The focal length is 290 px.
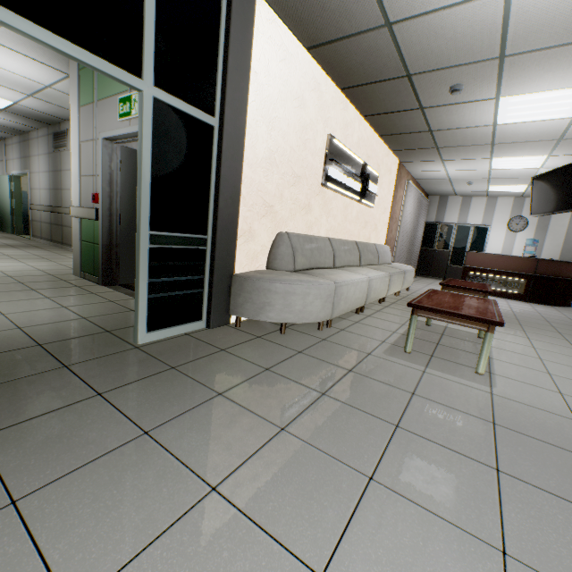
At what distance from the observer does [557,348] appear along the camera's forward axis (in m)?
3.76

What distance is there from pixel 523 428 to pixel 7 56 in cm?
779

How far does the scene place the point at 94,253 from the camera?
14.6ft

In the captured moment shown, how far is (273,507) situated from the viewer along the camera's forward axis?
1132mm

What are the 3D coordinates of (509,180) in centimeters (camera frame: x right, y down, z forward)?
(642, -301, 820)

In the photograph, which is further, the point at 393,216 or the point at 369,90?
the point at 393,216

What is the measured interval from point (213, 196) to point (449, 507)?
281 centimetres

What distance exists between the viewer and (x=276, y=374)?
220cm

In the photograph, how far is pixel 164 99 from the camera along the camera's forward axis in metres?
2.25

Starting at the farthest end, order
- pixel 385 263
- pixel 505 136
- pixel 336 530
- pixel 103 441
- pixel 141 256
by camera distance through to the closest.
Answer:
pixel 385 263 > pixel 505 136 > pixel 141 256 > pixel 103 441 > pixel 336 530

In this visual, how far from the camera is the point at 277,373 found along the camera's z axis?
2230 mm

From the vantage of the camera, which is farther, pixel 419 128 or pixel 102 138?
pixel 419 128

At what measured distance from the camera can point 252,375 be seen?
7.04 ft

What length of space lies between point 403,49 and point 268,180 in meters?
2.14

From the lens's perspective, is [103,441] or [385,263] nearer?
[103,441]

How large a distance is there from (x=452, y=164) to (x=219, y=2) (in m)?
6.76

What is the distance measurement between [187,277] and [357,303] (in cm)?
241

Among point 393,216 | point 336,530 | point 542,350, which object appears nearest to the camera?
point 336,530

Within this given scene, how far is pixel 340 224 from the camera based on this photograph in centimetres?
525

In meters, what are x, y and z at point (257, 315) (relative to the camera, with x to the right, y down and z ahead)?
(-0.30, 0.31, 3.02)

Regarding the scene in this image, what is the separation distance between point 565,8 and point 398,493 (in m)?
4.10

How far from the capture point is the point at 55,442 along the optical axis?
133cm

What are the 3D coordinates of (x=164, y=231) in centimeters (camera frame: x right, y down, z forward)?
(-106, -48, 249)
